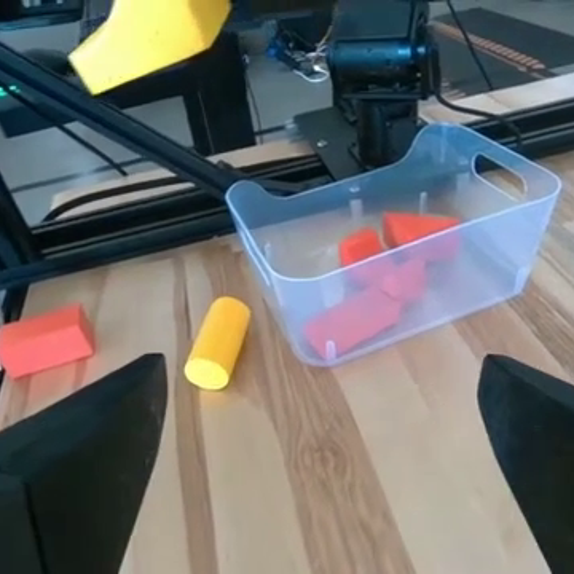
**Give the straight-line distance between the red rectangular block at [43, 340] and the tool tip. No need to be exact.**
approx. 31 cm

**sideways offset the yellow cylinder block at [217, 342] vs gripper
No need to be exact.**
left by 5 cm

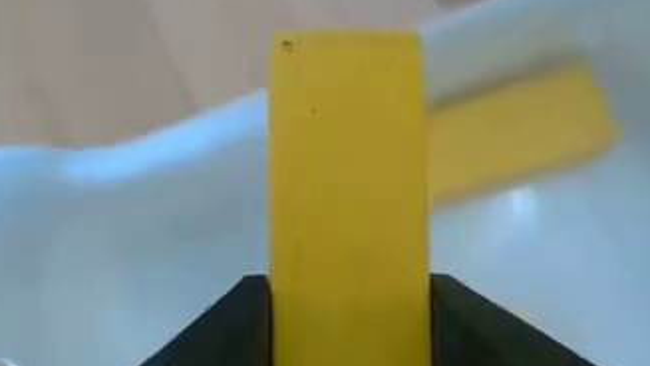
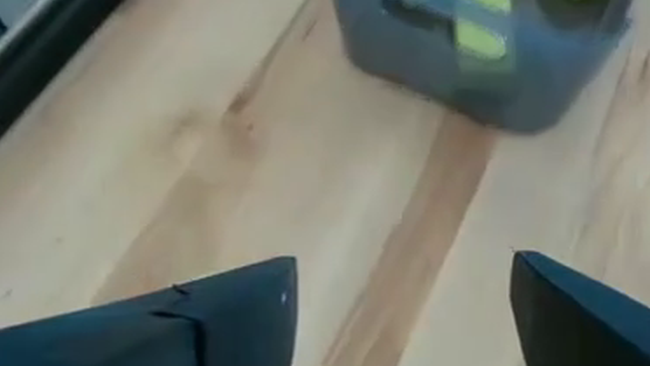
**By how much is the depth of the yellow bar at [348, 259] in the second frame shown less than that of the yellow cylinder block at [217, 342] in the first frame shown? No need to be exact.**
24 cm

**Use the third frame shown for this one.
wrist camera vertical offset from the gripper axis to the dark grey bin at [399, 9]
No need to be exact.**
up by 4 cm

